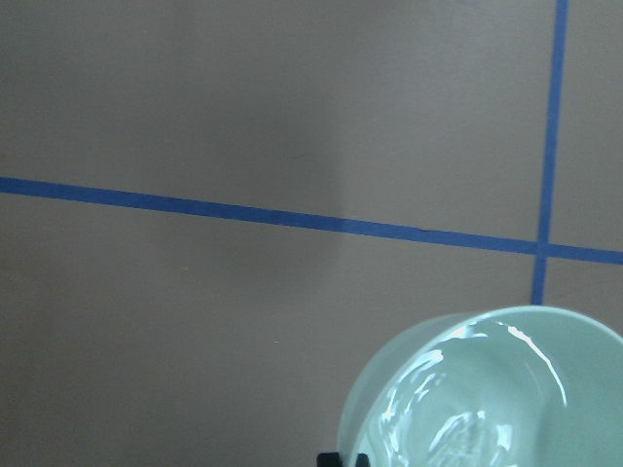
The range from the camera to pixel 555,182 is 34.4 cm.
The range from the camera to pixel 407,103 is 32.5 cm.
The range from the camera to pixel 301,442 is 32.6 cm.
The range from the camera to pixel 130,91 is 29.9 cm.
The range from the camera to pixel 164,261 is 30.8 cm.
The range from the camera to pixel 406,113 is 32.6 cm.
